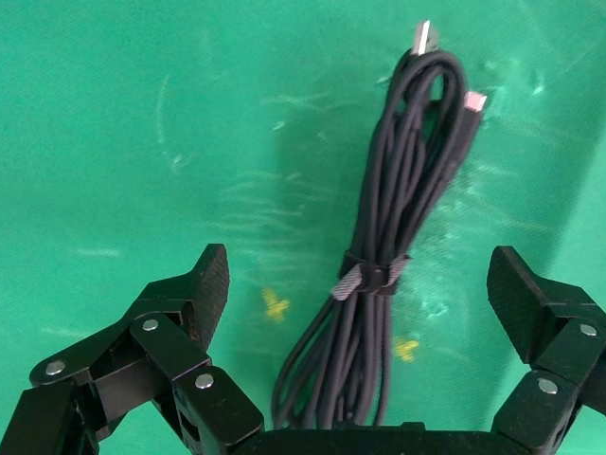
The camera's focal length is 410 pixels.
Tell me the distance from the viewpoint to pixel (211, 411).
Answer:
I'd say 80 millimetres.
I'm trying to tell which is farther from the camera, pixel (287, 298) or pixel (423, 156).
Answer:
That would be pixel (287, 298).
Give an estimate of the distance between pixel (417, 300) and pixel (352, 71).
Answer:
I get 103 millimetres.
